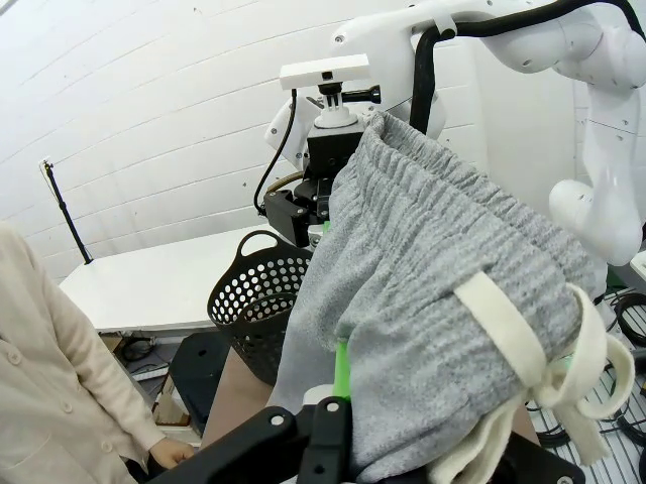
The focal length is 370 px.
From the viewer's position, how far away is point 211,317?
620 millimetres

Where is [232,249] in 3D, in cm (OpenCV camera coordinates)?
(-31.9, 1.0, 128.4)

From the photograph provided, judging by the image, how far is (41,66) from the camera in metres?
1.396

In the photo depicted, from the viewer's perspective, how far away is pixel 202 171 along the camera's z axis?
167.1cm

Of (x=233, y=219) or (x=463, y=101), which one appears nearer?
(x=463, y=101)

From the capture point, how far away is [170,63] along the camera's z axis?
1434mm

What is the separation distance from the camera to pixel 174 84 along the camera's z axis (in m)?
1.481

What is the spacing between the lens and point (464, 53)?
1.354 m

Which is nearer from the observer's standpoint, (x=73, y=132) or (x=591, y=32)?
(x=591, y=32)

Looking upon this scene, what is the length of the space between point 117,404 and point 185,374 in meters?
0.655

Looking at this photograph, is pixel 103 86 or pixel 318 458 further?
pixel 103 86

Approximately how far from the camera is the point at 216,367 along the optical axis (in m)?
1.168

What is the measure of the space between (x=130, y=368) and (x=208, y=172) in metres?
1.370

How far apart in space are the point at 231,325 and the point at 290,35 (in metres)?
1.305

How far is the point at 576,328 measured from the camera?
71 mm

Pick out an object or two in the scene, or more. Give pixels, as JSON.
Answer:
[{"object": "waistband", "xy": [454, 252]}]

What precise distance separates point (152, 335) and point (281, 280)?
185.8 cm

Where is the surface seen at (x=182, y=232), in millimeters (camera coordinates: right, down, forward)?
(-736, -76, 1834)
